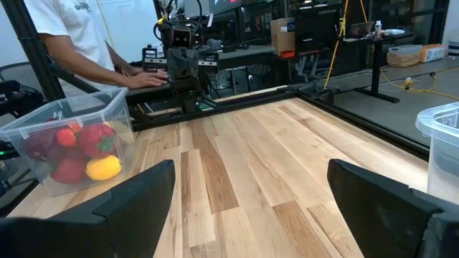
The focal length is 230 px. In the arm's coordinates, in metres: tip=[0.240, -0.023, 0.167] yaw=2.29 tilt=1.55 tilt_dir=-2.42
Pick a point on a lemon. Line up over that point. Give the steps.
Lemon: pixel (102, 168)
Going straight down, the gripper lands: below the image
Error right in the image ≈ -0.295 m
Error up in the image ≈ 0.306 m
Image right, in the arm's axes = (cos(yaw), sin(yaw)) = (cos(2.29), sin(2.29)) = (-0.659, 0.752)
Image up, in the arm's axes = (-sin(yaw), cos(yaw)) = (-0.752, -0.659)
Move = error right * image right + error up * image up = -0.295 * (-0.659, 0.752) + 0.306 * (-0.752, -0.659) = (-0.036, -0.423) m
Goal = tip + move = (0.240, -0.023) + (-0.036, -0.423) = (0.204, -0.446) m
Length of the move = sqrt((-0.036)^2 + (-0.423)^2) = 0.425 m
Lined up before the move (within 0.02 m)? 0.425 >= 0.02, so no
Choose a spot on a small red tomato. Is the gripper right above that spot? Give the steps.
Small red tomato: pixel (66, 136)
Going straight down, the gripper lands: below the image
Error right in the image ≈ -0.318 m
Error up in the image ≈ 0.280 m
Image right, in the arm's axes = (cos(yaw), sin(yaw)) = (cos(2.29), sin(2.29)) = (-0.659, 0.752)
Image up, in the arm's axes = (-sin(yaw), cos(yaw)) = (-0.752, -0.659)
Move = error right * image right + error up * image up = -0.318 * (-0.659, 0.752) + 0.280 * (-0.752, -0.659) = (-0.001, -0.424) m
Goal = tip + move = (0.240, -0.023) + (-0.001, -0.424) = (0.239, -0.447) m
Length of the move = sqrt((-0.001)^2 + (-0.424)^2) = 0.424 m
Lined up (within 0.02 m)? 0.424 >= 0.02, so no
